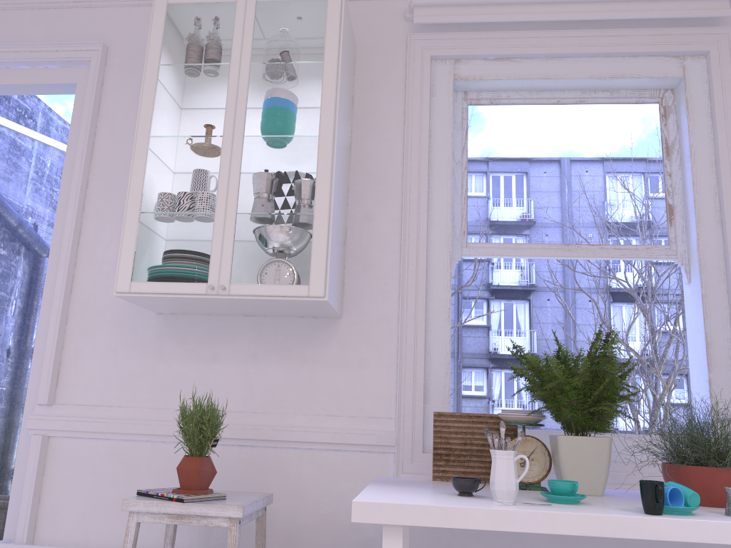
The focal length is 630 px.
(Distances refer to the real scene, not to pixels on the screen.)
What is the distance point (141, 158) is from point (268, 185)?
53cm

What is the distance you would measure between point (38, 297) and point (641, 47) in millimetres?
3519

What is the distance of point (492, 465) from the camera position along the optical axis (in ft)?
5.53

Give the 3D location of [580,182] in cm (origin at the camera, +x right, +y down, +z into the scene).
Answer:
(98, -42, 288)

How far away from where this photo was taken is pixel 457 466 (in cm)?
221

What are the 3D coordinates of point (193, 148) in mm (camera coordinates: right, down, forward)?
(-681, -495, 2501)

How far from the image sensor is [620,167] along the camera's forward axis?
2.88 metres

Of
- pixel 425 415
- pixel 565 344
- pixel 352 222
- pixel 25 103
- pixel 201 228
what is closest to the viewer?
pixel 201 228

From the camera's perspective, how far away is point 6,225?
364 cm

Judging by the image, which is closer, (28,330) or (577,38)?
(577,38)

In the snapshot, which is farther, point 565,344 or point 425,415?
point 565,344

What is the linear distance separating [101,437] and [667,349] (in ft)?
11.1

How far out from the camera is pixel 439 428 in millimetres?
2239

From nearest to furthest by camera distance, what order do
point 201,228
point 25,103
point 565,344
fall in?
1. point 201,228
2. point 25,103
3. point 565,344

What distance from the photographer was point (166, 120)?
254cm

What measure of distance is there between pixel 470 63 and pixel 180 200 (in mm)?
1476

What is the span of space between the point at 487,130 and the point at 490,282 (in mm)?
3211

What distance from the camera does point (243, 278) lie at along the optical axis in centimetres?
235

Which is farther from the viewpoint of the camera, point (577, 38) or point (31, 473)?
point (577, 38)

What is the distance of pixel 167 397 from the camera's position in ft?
8.79

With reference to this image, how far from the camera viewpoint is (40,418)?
269 centimetres

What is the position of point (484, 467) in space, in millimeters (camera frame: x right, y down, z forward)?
(414, 675, 2204)

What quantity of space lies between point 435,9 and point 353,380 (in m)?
1.71
